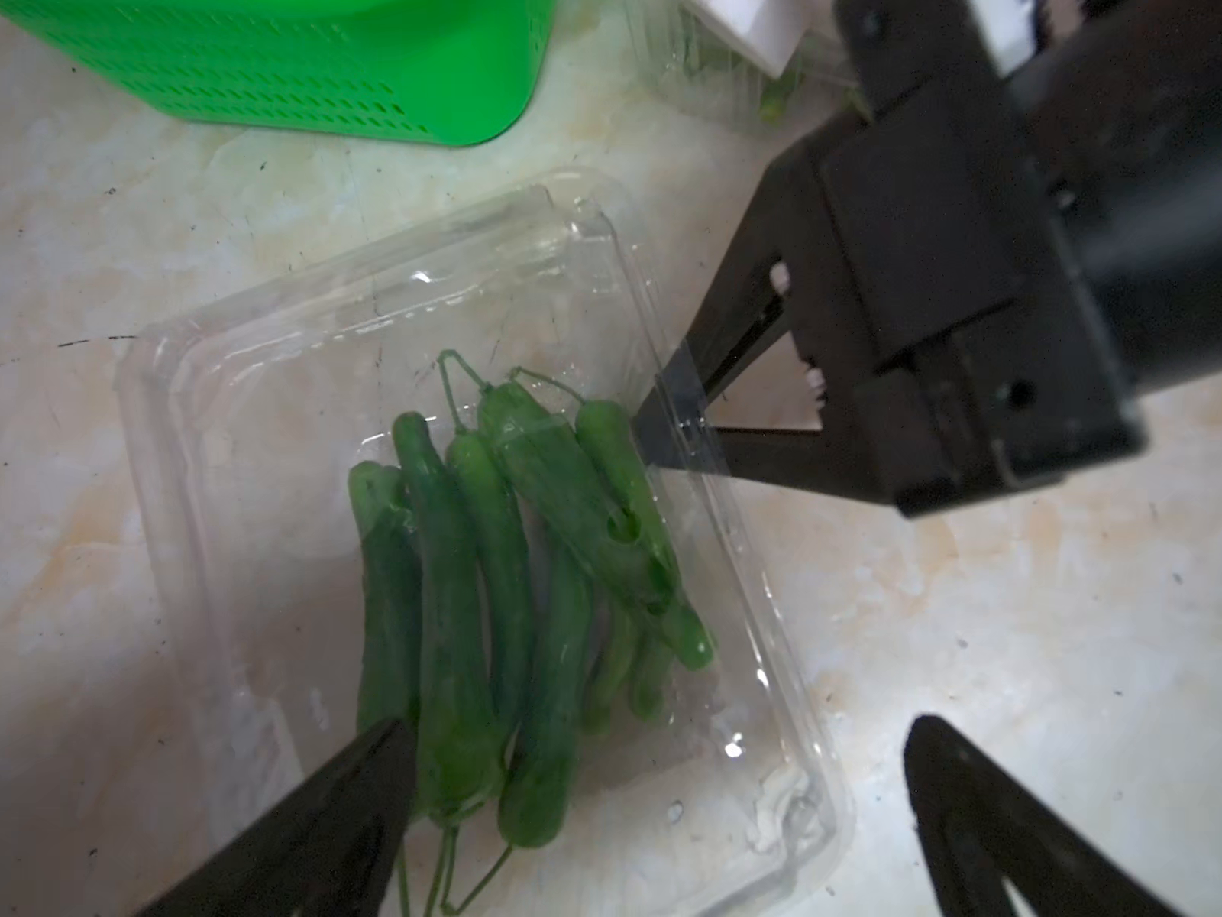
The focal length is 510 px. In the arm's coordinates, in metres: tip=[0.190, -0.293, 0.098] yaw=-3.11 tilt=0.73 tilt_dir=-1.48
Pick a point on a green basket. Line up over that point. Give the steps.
Green basket: pixel (395, 68)
Going straight down, the gripper lands at: (663, 675)
Error right in the picture ≈ -0.090 m
Error up in the picture ≈ 0.193 m
Picture right, in the arm's axes = (cos(yaw), sin(yaw)) = (cos(-3.11), sin(-3.11)) = (-1.000, -0.032)
Picture up, in the arm's axes = (-sin(yaw), cos(yaw)) = (0.032, -1.000)
Move = error right × picture right + error up × picture up = -0.090 × (-1.000, -0.032) + 0.193 × (0.032, -1.000) = (0.096, -0.190) m
New position = tip + move = (0.190, -0.293) + (0.096, -0.190) = (0.286, -0.483) m
Distance to move = √(0.096² + (-0.190)²) = 0.213 m
Lined up before the move (within 0.02 m)? 0.213 ≥ 0.02, so no
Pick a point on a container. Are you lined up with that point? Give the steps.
Container: pixel (267, 387)
Going straight down, the gripper lands at: (663, 675)
Error right in the picture ≈ -0.166 m
Error up in the picture ≈ 0.106 m
Picture right, in the arm's axes = (cos(yaw), sin(yaw)) = (cos(-3.11), sin(-3.11)) = (-1.000, -0.032)
Picture up, in the arm's axes = (-sin(yaw), cos(yaw)) = (0.032, -1.000)
Move = error right × picture right + error up × picture up = -0.166 × (-1.000, -0.032) + 0.106 × (0.032, -1.000) = (0.169, -0.101) m
New position = tip + move = (0.190, -0.293) + (0.169, -0.101) = (0.359, -0.394) m
Distance to move = √(0.169² + (-0.101)²) = 0.197 m
Lined up (within 0.02 m)? 0.197 ≥ 0.02, so no
